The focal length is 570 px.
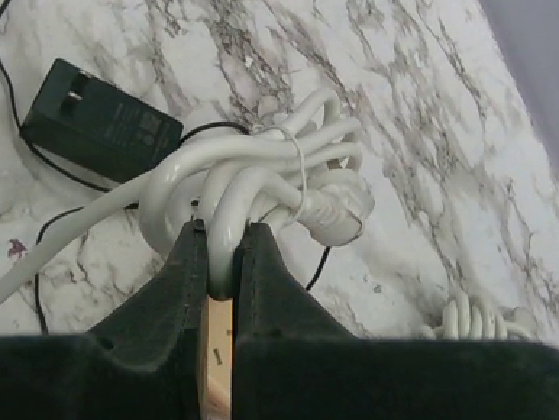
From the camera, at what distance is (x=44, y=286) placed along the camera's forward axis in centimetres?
28.9

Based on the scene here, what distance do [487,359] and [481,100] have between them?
21.54 inches

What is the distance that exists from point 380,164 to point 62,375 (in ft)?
1.367

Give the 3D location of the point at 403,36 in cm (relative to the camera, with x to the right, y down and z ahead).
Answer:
(10.9, -15.2, 49.2)

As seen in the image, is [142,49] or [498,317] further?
[498,317]

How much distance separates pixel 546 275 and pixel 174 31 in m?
0.403

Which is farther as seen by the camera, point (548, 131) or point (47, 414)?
point (548, 131)

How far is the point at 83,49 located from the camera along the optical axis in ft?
1.060

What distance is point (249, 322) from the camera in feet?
0.277

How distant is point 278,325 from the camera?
83 millimetres

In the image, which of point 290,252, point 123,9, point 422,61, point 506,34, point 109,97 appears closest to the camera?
point 109,97

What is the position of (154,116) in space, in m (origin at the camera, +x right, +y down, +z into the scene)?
(-0.066, -0.049, 0.293)

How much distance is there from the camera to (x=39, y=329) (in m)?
0.284

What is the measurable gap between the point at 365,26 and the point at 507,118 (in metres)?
0.187

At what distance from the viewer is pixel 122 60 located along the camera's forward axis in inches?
13.22

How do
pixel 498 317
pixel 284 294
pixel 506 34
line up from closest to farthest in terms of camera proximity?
pixel 284 294 < pixel 498 317 < pixel 506 34

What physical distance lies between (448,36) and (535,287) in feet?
0.796

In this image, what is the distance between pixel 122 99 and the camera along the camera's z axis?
0.931 ft

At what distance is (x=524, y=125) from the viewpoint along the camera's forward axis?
0.572 meters

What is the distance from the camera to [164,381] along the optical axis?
6.6 centimetres

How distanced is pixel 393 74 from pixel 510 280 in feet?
0.678

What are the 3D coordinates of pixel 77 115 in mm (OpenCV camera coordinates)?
(-99, -46, 271)

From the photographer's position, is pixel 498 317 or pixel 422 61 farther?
pixel 422 61
